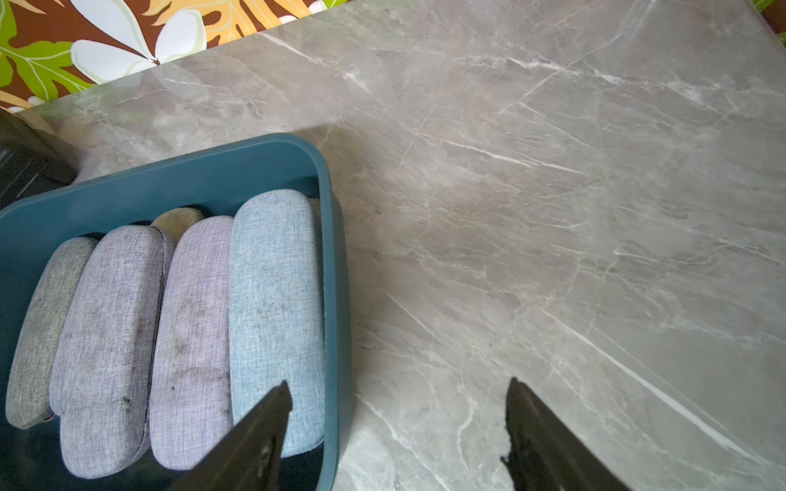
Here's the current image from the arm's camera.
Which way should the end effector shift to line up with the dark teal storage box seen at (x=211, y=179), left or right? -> left
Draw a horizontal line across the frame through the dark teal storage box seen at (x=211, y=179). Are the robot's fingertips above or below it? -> below
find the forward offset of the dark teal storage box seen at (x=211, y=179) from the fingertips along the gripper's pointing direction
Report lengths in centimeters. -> 18.1
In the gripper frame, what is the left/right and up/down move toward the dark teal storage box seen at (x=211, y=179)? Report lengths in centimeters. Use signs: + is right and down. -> [-16.3, -2.6]
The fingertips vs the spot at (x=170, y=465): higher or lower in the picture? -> higher
